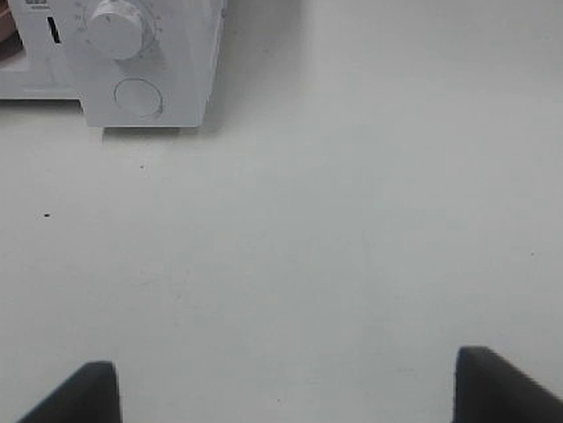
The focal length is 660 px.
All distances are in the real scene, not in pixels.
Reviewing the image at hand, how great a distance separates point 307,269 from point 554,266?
16.4 cm

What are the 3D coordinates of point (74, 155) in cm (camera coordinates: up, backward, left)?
(4.4, -52.5, 16.4)

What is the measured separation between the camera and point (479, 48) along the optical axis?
61.4cm

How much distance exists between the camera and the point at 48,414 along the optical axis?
0.095 m

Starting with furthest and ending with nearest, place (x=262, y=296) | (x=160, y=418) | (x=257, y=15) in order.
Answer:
(x=257, y=15), (x=262, y=296), (x=160, y=418)

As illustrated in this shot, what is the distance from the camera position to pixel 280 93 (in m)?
0.575

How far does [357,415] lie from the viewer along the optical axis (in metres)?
0.374

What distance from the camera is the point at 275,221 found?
0.474 metres

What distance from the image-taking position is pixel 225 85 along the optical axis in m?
0.583

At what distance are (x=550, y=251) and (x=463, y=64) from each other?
21.8cm

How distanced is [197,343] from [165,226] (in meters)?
0.100

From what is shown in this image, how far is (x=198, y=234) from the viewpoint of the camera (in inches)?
18.39

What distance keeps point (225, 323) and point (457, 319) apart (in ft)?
0.481

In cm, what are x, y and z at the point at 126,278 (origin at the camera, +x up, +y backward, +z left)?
(-4.5, -44.4, 10.5)

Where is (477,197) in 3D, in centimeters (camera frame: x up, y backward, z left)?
(1.0, -48.6, -14.3)

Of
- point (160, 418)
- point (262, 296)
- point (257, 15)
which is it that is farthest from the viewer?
point (257, 15)

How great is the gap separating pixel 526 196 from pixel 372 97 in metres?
0.157

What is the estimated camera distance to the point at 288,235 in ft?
1.522

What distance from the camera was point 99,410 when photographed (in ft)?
0.347

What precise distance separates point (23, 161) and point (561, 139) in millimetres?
422

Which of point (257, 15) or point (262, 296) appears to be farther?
point (257, 15)

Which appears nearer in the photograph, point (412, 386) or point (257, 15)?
point (412, 386)

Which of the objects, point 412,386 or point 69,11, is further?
point 69,11
